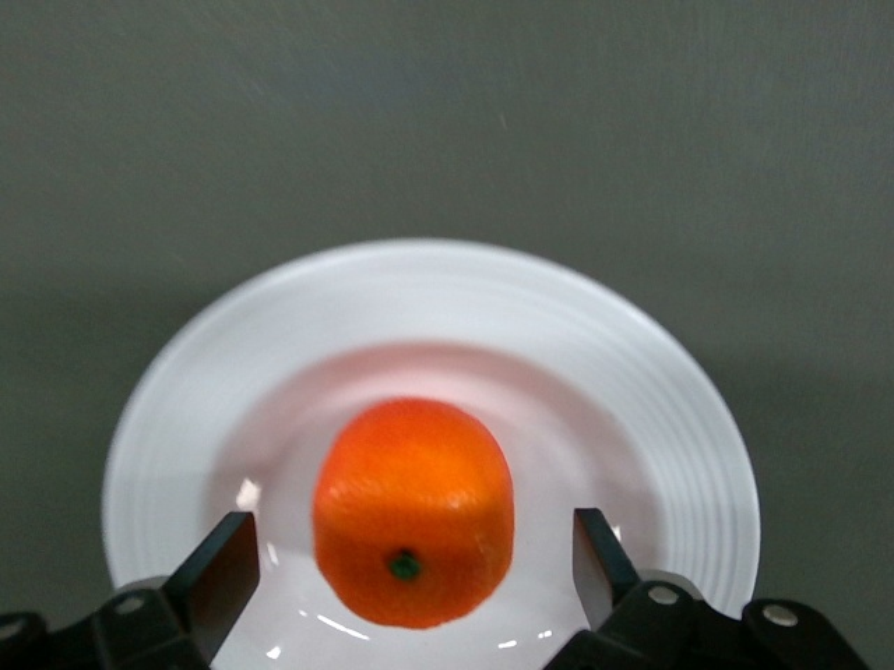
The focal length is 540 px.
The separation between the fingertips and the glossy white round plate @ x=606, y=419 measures 0.072 m.
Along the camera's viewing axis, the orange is 0.141 m out.
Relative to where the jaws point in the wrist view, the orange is 0.020 m up.
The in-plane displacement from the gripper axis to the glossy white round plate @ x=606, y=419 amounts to 0.061 m right and 0.036 m up.
